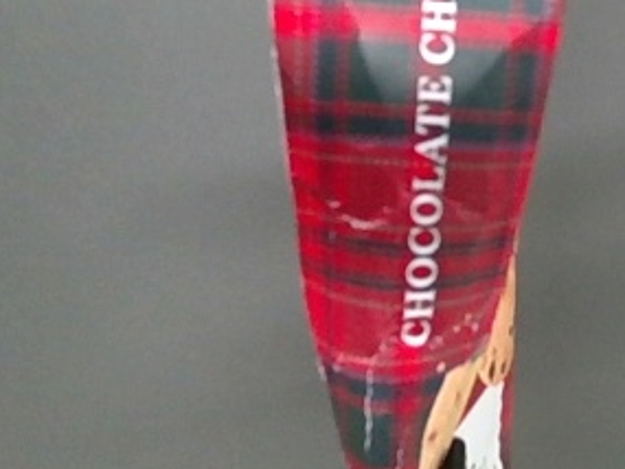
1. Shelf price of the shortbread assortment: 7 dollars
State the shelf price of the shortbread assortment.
The shortbread assortment is priced at 7 dollars.
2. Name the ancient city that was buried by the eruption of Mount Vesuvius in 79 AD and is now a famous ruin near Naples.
The city was Pompeii.
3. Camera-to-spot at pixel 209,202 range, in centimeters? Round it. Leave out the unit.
37
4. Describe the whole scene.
A shiny package with a red and dark green tartan pattern stands out against a plain grey background. White lettering reading "CHOCOLATE CH" runs up its side before being cut off at the top. Near the bottom right there is a picture that looks like cookies, next to a white patch.
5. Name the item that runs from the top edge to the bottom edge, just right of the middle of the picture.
A red tartan package
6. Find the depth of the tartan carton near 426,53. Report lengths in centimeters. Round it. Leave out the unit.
9
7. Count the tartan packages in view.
One
